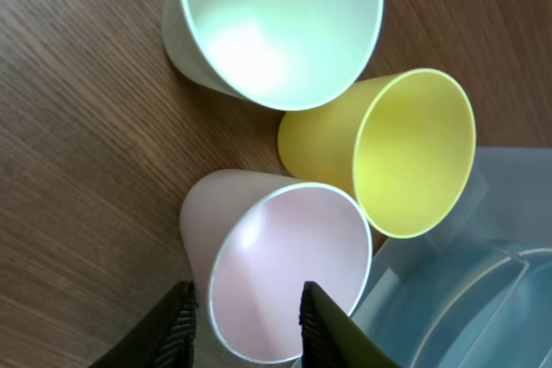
Query: What is the projected distance from the fingertips to the pink cup @ (x=274, y=228) along the approach direction? Answer in inches.
Result: roughly 3.7 inches
Query: What is the projected distance from the fingertips to the yellow cup @ (x=382, y=143) along the approach direction? Answer in inches.
Result: roughly 4.7 inches
Query: side-to-side offset of the pink cup @ (x=274, y=228) from fingertips
Answer in inches.
Result: 0.6 inches to the right
